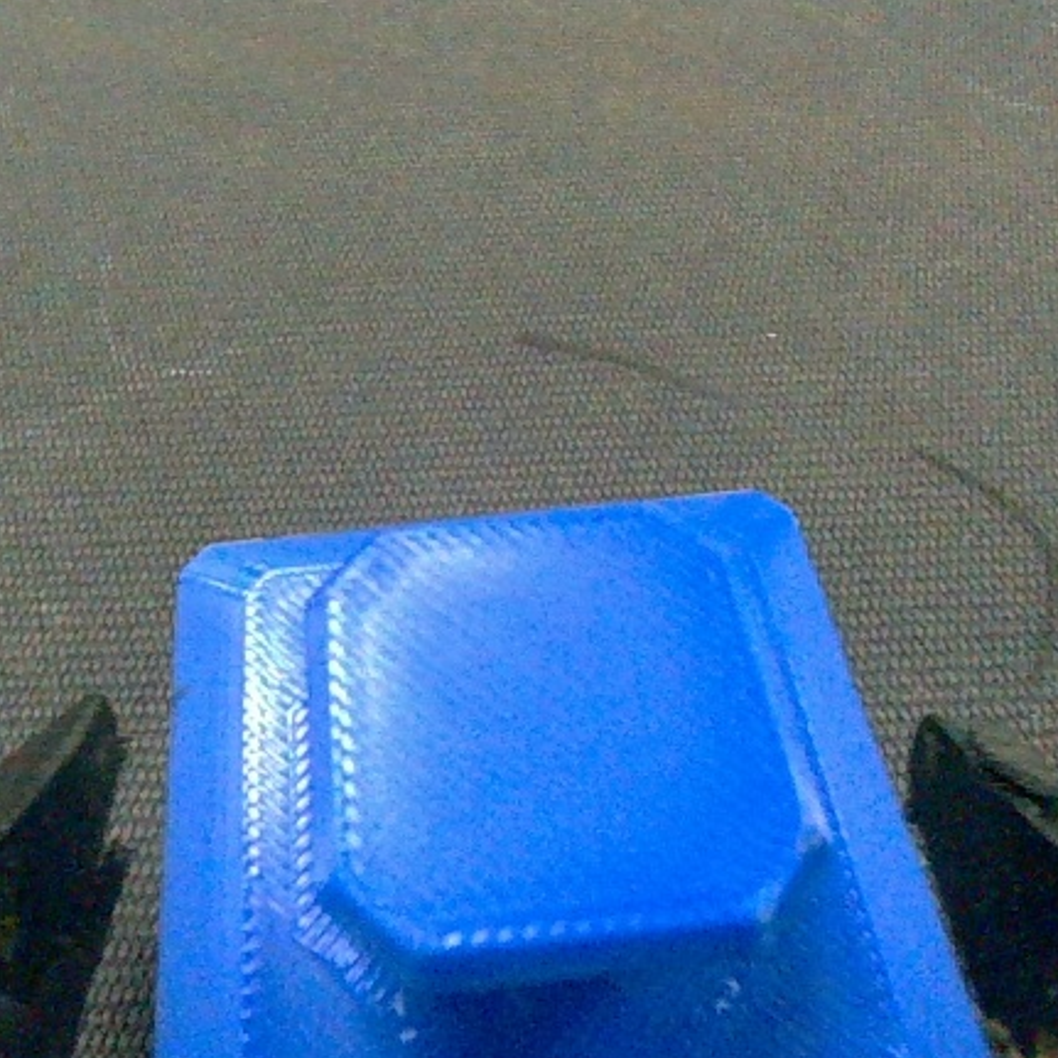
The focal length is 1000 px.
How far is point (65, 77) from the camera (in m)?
0.244
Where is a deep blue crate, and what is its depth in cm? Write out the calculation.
Position in the image: (531, 799)
Opposite edges: (170, 790), (889, 790)
Size in pixels = 889 - 170 = 719 px
Physical size ≈ 5.1 cm
Distance from the camera = focal length * physical size / size in pixels = 1000 * 5.1 / 719 = 7.1 cm
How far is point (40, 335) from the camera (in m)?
0.188
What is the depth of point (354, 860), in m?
0.061
